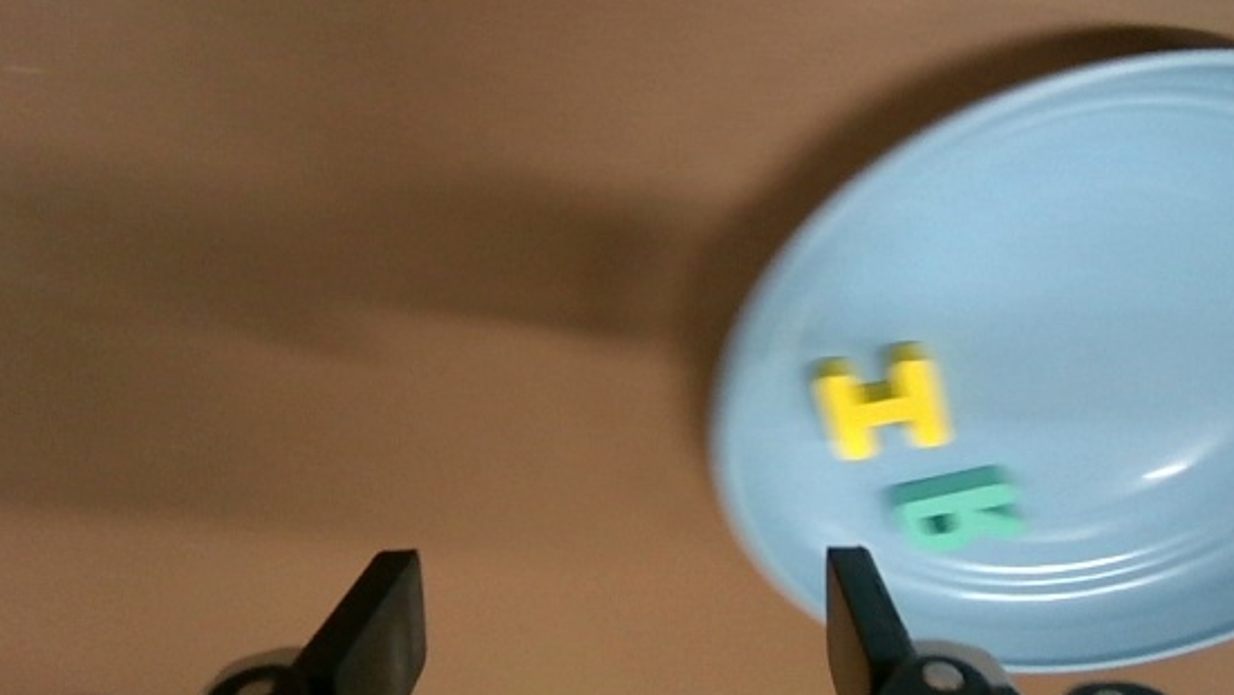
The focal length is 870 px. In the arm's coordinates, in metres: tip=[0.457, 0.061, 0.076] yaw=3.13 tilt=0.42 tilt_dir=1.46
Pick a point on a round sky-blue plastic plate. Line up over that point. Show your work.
Round sky-blue plastic plate: pixel (1214, 164)
Where the gripper would land: (650, 328)
Offset right in the picture ≈ 0.134 m
Offset up in the picture ≈ 0.050 m
Picture right, in the arm's axes = (cos(yaw), sin(yaw)) = (cos(3.13), sin(3.13)) = (-1.000, 0.012)
Picture up, in the arm's axes = (-sin(yaw), cos(yaw)) = (-0.012, -1.000)
Move = offset right * picture right + offset up * picture up = 0.134 * (-1.000, 0.012) + 0.050 * (-0.012, -1.000) = (-0.135, -0.048) m
Goal = tip + move = (0.457, 0.061) + (-0.135, -0.048) = (0.322, 0.013) m
Length of the move = sqrt((-0.135)^2 + (-0.048)^2) = 0.143 m
Lined up before moving (within 0.02 m)? 0.143 >= 0.02, so no
